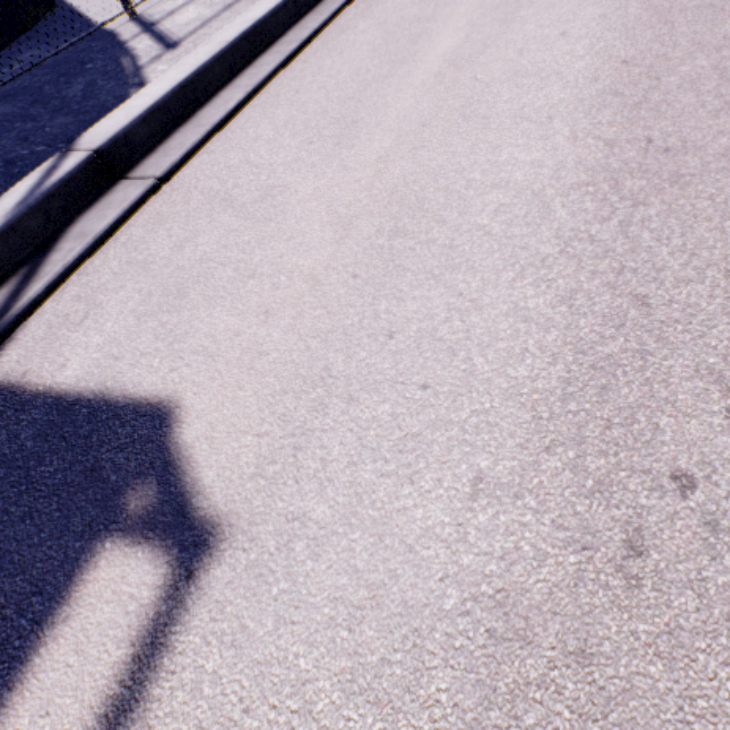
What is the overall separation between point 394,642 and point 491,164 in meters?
2.11

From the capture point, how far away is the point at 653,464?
4.38 ft

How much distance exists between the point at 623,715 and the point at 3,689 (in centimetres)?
158

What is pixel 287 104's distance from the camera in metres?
3.64

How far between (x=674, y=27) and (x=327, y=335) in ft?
9.48

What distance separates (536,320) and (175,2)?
7825mm

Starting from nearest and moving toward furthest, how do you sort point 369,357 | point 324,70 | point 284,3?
point 369,357 < point 324,70 < point 284,3

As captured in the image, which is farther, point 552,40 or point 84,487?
point 552,40

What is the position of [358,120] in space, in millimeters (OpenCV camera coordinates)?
(-33, -1587, 3150)

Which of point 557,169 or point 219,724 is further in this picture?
point 557,169

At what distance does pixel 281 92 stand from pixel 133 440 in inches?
121

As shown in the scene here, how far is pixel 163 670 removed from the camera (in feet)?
4.62

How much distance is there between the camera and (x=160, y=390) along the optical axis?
208 cm

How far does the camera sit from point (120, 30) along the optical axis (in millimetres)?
6486

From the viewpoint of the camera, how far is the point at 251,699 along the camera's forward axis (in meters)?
1.30

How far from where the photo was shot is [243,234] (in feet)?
8.72

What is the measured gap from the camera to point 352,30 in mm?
4355

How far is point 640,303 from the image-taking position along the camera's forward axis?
166cm

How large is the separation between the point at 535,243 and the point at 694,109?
46.2 inches

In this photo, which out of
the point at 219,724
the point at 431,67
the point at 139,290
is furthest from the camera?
the point at 431,67

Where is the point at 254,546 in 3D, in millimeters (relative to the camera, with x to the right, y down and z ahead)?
(-316, 521, 1543)

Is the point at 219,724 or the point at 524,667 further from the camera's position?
the point at 219,724

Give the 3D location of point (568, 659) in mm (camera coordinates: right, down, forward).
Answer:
(455, 647, 1146)
